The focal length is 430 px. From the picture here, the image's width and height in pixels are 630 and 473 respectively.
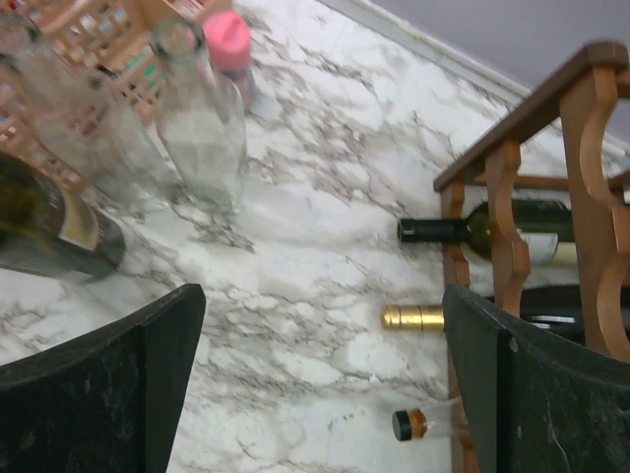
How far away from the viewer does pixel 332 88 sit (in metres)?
0.526

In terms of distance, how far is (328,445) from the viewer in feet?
1.450

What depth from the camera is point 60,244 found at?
1.073ft

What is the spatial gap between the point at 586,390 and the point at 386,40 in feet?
1.842

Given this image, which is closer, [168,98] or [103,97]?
[168,98]

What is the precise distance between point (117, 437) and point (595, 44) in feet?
1.038

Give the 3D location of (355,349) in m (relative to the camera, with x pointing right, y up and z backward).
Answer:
(0.045, -0.123, -0.465)

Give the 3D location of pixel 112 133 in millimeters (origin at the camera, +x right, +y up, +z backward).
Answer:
(-144, 73, -313)

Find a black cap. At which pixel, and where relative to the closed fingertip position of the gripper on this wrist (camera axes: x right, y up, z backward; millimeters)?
[402,426], offset (79, -158, -246)

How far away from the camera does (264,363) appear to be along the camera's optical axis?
0.453 meters

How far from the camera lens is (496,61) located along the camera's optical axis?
0.548 m

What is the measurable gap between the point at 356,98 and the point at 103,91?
313 mm

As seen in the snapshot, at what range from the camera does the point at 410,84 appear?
539 mm

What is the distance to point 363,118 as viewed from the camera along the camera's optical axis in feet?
1.713

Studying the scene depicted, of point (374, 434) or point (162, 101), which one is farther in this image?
point (374, 434)

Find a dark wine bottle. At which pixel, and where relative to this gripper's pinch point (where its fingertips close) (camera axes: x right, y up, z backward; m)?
(14,217), offset (-0.190, 0.032, -0.125)

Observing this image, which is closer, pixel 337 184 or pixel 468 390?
pixel 468 390

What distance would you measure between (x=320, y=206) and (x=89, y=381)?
0.418m

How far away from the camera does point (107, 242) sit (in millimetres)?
410
